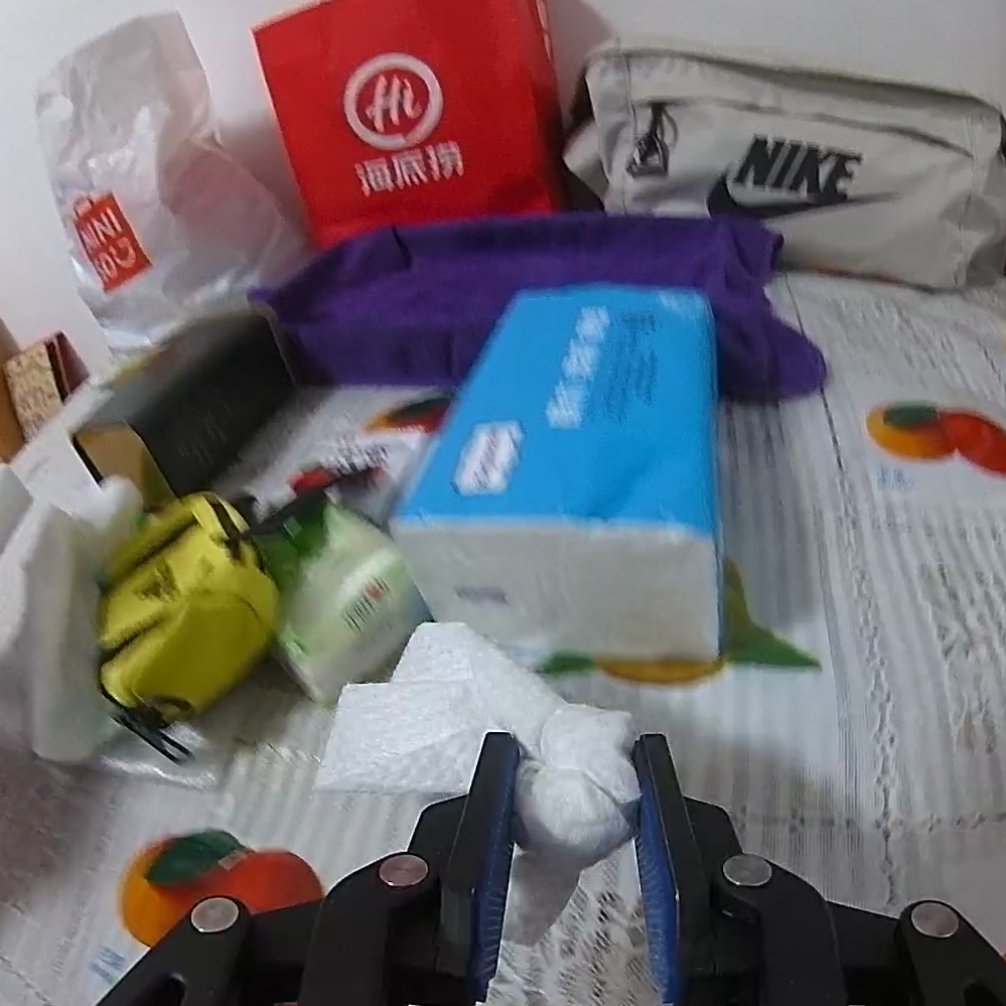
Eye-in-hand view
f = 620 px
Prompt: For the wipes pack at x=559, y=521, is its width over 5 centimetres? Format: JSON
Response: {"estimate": true}

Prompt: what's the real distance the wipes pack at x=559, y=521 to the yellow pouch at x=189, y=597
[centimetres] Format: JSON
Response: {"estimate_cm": 10.9}

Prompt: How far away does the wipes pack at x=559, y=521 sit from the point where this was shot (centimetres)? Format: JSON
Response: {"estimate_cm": 15.3}

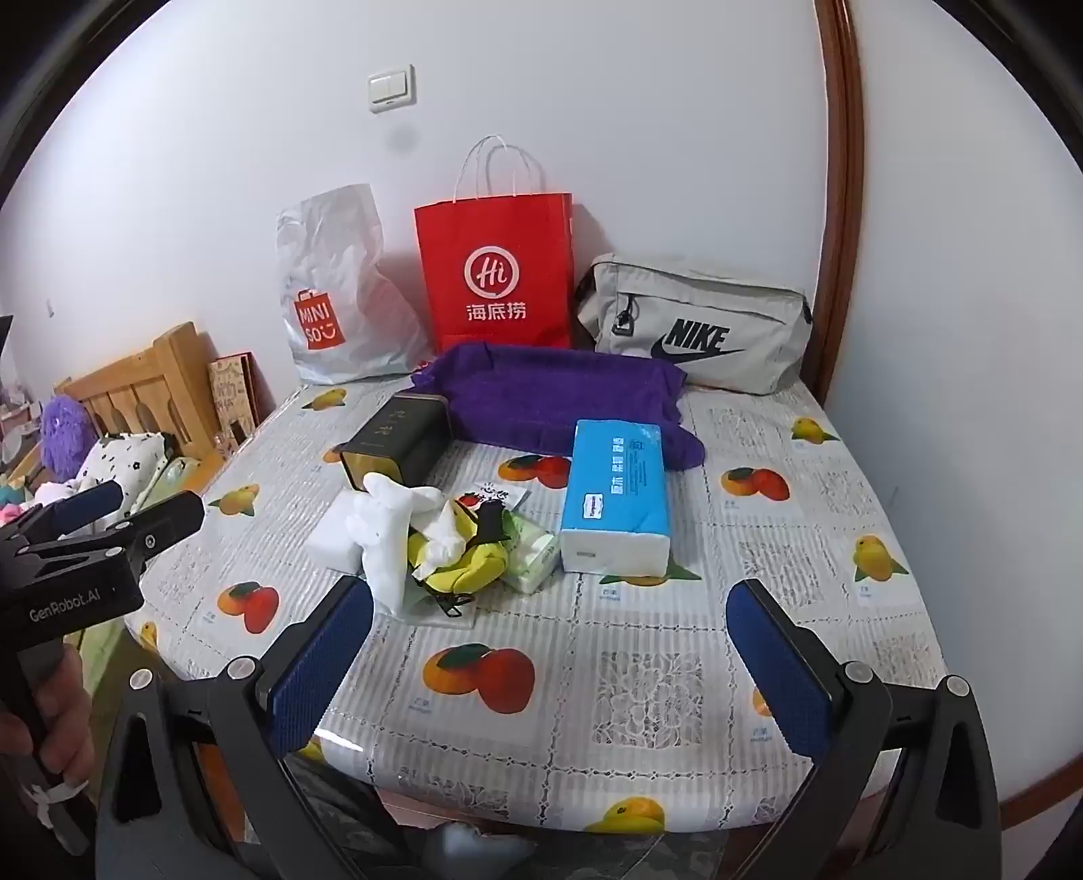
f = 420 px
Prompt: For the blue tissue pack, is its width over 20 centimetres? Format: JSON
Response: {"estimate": false}

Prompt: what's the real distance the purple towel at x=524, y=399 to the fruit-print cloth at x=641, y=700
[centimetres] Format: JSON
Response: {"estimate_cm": 41.9}

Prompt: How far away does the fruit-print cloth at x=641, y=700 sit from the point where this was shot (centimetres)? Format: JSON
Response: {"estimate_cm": 25.1}

